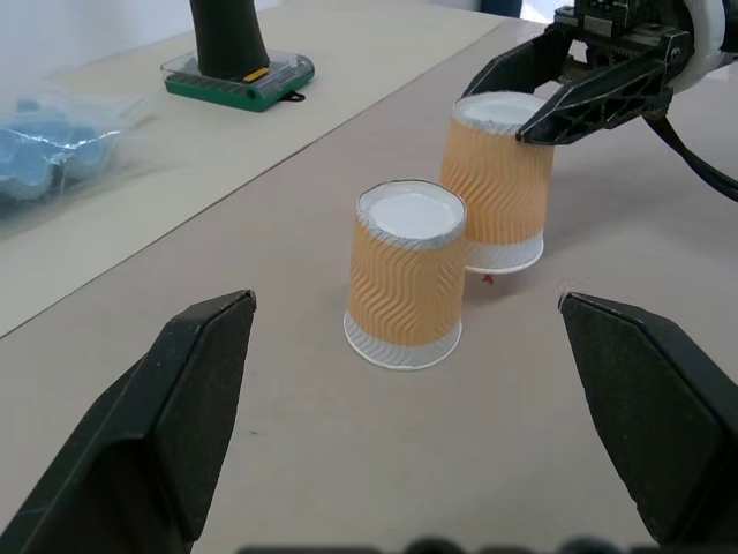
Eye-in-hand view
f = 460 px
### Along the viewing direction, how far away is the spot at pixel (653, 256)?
approximately 31.6 cm

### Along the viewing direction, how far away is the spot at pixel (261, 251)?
approximately 32.4 cm

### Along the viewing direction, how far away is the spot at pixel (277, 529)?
approximately 19.3 cm

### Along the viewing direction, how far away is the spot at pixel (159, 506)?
approximately 6.4 cm

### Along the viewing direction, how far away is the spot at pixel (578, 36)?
approximately 26.9 cm

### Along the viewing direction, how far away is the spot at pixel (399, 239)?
approximately 20.9 cm

